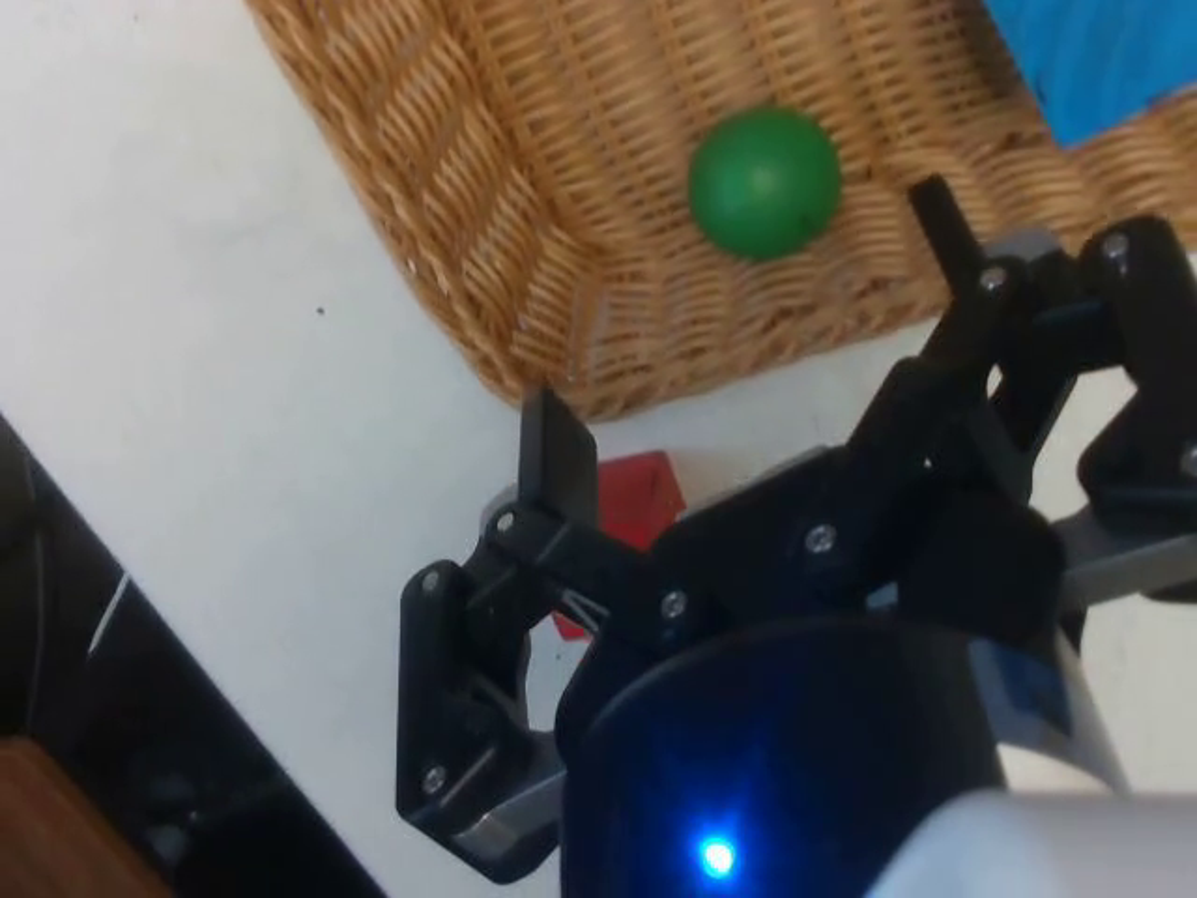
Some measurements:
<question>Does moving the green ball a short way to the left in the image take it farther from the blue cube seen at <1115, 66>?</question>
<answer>yes</answer>
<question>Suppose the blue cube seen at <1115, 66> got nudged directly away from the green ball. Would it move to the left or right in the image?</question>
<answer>right</answer>
